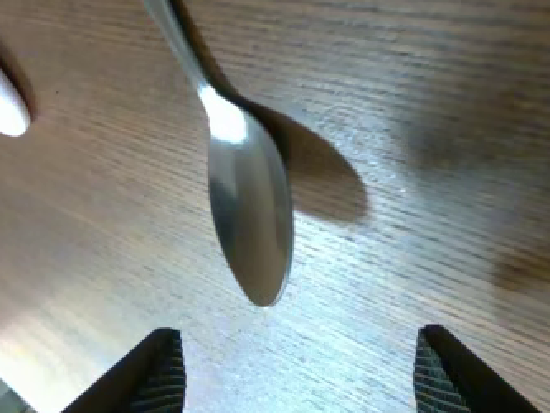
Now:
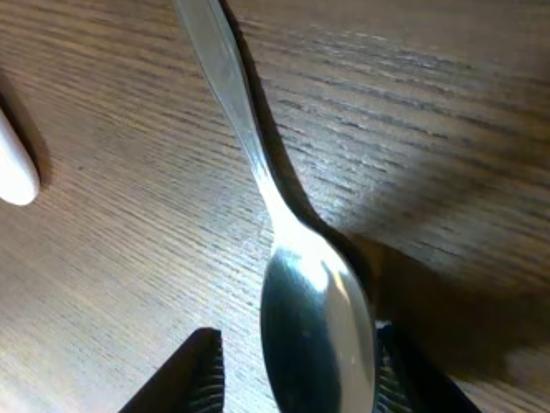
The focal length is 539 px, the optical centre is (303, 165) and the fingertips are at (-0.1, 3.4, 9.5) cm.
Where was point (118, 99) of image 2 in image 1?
[70, 20]
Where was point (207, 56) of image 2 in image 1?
out of view
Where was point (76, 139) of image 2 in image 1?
[49, 66]
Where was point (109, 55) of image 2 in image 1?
out of view
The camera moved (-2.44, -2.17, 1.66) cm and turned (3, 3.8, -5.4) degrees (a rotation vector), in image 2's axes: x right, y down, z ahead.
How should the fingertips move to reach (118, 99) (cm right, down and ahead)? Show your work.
In image 1: (70, 20)
Lens distortion: small
Without the rotation = (70, 20) rotated by (-3, -3.8, 5.4) degrees = (44, 23)
Disparity in y = 23 - 99 = -76 px
Pixels from centre = 23 - 165 = -142 px
Depth = (focal length * move down - pixels from centre * move ahead) / disparity = (539 * (-2.17) - (-142) * 1.66) / (-76) = (-1169.63 - (-235.72)) / (-76) = -933.91 / (-76) = 12.3 cm
Right of the camera = (x - centre x) * depth / focal length = (118 - 303) * 12.3 / 539 = -4.2 cm
Down from the camera = (y - centre y) * depth / focal length = (99 - 165) * 12.3 / 539 = -1.5 cm
From the fingertips = (right, down, depth) - fingertips = (-4.2, -1.5, 12.3) - (-0.1, 3.4, 9.5) = (-4.1, -4.9, 2.8) cm
Between the fingers? no
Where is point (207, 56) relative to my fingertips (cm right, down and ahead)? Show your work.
In image 1: out of view, so can't triangulate
Depth: about 9.6 cm
Right of the camera = (x - centre x) * depth / focal length = (207 - 303) * 9.6 / 539 = -1.7 cm
Down from the camera = (y - centre y) * depth / focal length = (56 - 165) * 9.6 / 539 = -1.9 cm
From the fingertips = (right, down, depth) - fingertips = (-1.7, -1.9, 9.6) - (-0.1, 3.4, 9.5) = (-1.6, -5.3, 0.1) cm
Between the fingers? no
